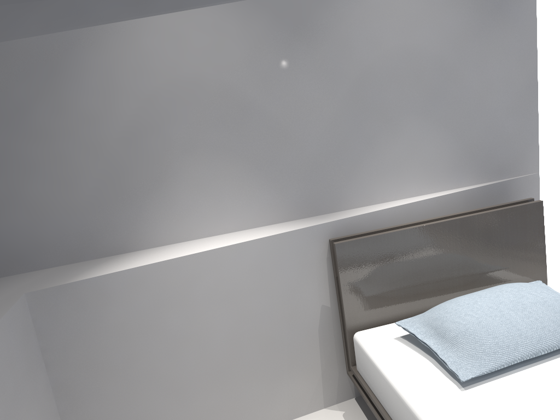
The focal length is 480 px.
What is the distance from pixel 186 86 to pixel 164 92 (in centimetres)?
10

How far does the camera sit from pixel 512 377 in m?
1.67

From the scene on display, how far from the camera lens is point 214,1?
1.99m

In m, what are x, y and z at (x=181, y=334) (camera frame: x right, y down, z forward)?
(-0.41, 0.52, 2.02)

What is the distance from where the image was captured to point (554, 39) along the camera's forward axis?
11.3 feet

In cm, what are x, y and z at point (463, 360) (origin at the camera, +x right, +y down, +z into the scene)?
(65, 53, 171)

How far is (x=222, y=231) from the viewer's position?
2193mm

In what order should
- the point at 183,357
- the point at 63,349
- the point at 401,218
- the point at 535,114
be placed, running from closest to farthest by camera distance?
the point at 63,349 < the point at 183,357 < the point at 401,218 < the point at 535,114

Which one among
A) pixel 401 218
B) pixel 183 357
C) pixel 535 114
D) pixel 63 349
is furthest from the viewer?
pixel 535 114

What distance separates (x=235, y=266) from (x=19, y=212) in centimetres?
92

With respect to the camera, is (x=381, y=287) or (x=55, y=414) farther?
(x=381, y=287)

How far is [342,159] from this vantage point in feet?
7.36

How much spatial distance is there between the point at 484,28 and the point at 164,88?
1.50 meters

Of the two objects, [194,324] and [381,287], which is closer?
[194,324]

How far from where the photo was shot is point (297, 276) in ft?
7.03

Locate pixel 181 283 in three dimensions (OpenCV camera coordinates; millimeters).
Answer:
(-403, 298, 1979)

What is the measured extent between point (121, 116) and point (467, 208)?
5.44 feet

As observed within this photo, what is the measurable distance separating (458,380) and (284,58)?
1446 mm

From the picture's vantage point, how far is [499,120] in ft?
7.80

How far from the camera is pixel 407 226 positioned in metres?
2.21

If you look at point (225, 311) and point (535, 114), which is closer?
point (225, 311)

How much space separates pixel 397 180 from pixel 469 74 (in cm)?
60

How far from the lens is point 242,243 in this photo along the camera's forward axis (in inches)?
80.1
